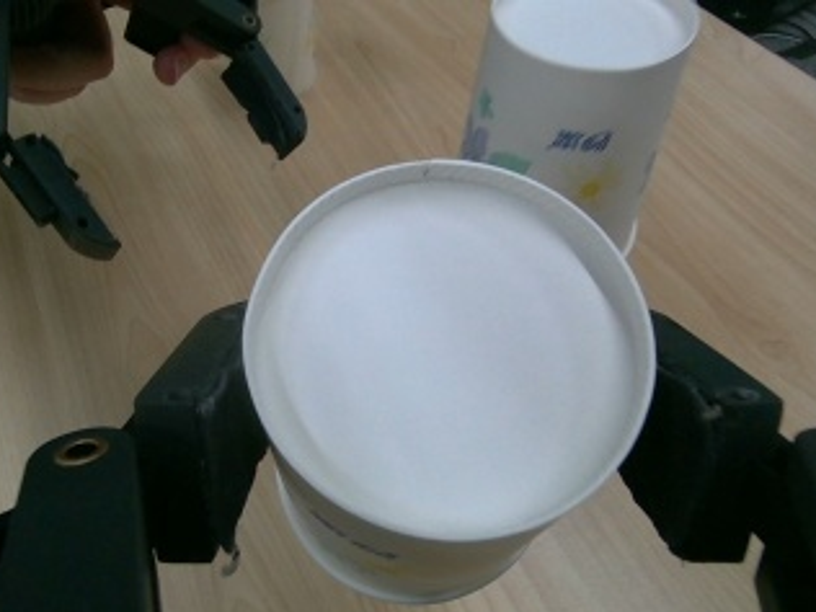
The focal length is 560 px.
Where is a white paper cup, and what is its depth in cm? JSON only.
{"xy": [584, 58], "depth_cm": 14.1}
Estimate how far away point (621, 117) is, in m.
0.148
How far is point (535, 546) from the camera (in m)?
0.241
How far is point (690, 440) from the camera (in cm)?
7.3
